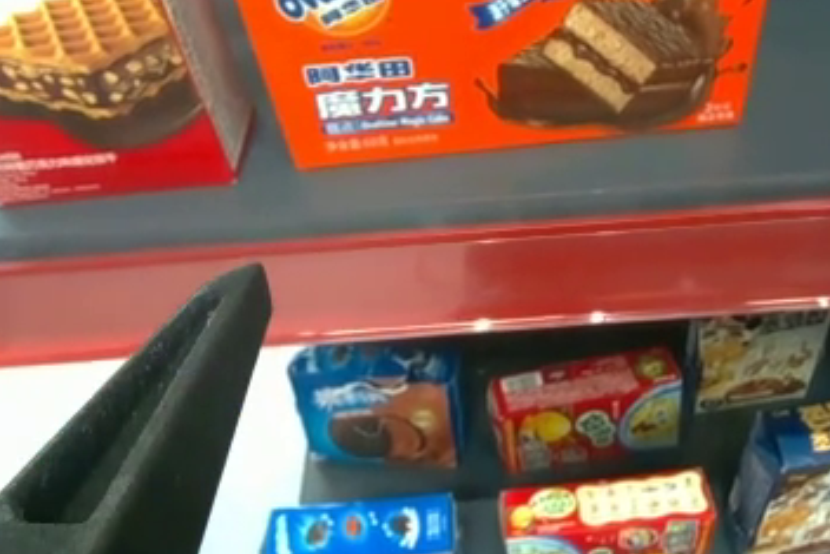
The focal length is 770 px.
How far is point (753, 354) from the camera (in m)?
0.608
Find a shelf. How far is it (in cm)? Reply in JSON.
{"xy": [602, 260], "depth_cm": 26.6}
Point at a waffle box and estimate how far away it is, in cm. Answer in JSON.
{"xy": [48, 27], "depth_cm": 22.9}
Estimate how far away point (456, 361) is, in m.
0.589
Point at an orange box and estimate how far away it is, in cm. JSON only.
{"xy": [484, 27], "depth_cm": 24.5}
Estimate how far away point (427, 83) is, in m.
0.259
